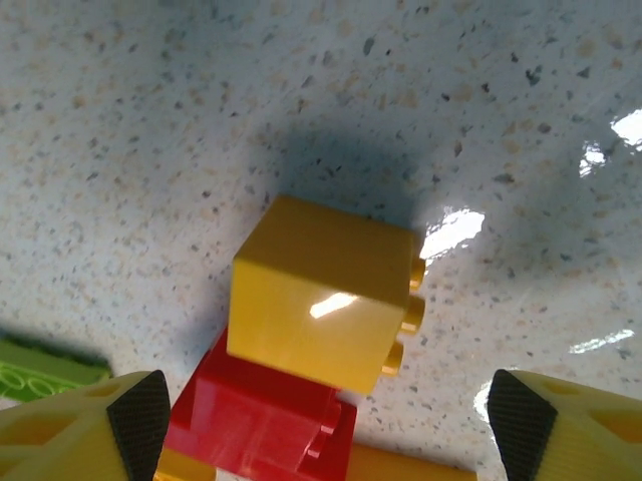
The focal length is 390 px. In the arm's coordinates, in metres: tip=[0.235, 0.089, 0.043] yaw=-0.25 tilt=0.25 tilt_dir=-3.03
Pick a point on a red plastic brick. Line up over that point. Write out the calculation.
Red plastic brick: pixel (266, 432)
Where the gripper would land: (332, 376)
Gap right in the picture ~ -0.021 m
Gap up in the picture ~ -0.032 m
Picture right, in the arm's axes = (cos(yaw), sin(yaw)) = (cos(-0.25), sin(-0.25)) = (0.969, -0.247)
Picture up, in the arm's axes = (-sin(yaw), cos(yaw)) = (0.247, 0.969)
Move = gap right * picture right + gap up * picture up = -0.021 * (0.969, -0.247) + (-0.032) * (0.247, 0.969) = (-0.028, -0.026) m
Target = tip + move = (0.235, 0.089) + (-0.028, -0.026) = (0.207, 0.063) m
Distance to move = sqrt((-0.028)**2 + (-0.026)**2) = 0.038 m
Lined up already (within 0.02 m)? 0.038 >= 0.02, so no
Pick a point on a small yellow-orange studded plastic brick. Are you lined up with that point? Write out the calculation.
Small yellow-orange studded plastic brick: pixel (317, 296)
Where the gripper would land: (332, 376)
Gap right in the picture ~ -0.003 m
Gap up in the picture ~ 0.024 m
Picture right, in the arm's axes = (cos(yaw), sin(yaw)) = (cos(-0.25), sin(-0.25)) = (0.969, -0.247)
Picture up, in the arm's axes = (-sin(yaw), cos(yaw)) = (0.247, 0.969)
Move = gap right * picture right + gap up * picture up = -0.003 * (0.969, -0.247) + 0.024 * (0.247, 0.969) = (0.003, 0.024) m
Target = tip + move = (0.235, 0.089) + (0.003, 0.024) = (0.238, 0.113) m
Distance to move = sqrt(0.003**2 + 0.024**2) = 0.024 m
Lined up (within 0.02 m)? 0.024 >= 0.02, so no
